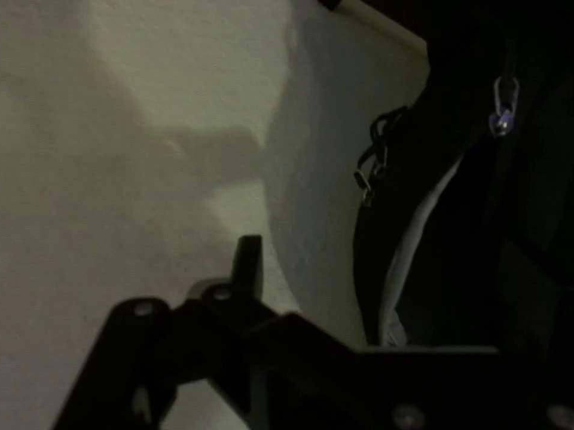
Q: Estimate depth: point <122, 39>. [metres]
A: 0.312 metres
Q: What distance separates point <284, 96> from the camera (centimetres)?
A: 36.8 centimetres
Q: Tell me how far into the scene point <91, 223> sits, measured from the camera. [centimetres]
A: 24.6 centimetres
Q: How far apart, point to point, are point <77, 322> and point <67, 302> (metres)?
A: 0.011 metres
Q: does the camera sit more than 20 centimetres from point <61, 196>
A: Yep
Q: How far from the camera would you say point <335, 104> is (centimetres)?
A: 39.7 centimetres
